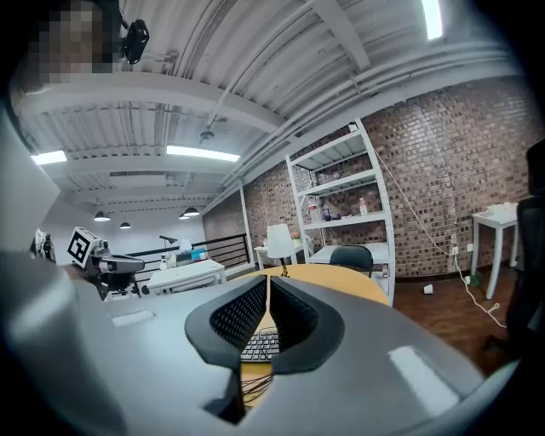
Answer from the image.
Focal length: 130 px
depth to the spot at pixel (272, 146):
2.3 meters
the spot at pixel (231, 178) camera depth:
3.4 meters
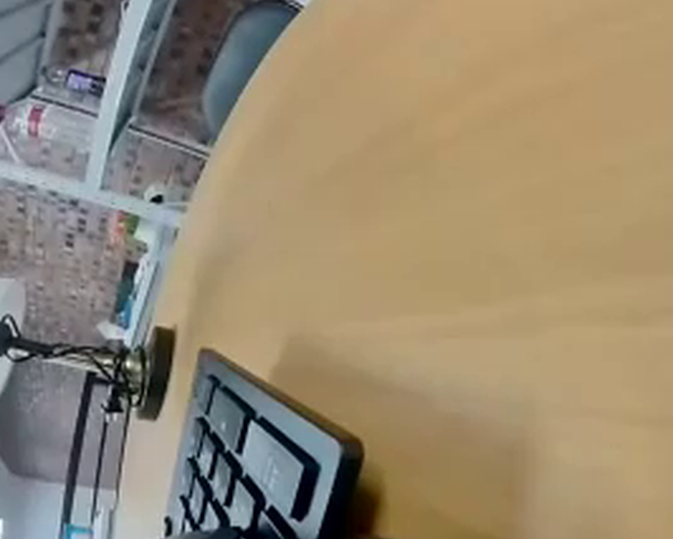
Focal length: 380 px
depth to the spot at pixel (135, 444):
0.6 meters
the spot at pixel (82, 54) camera depth:
1.3 meters
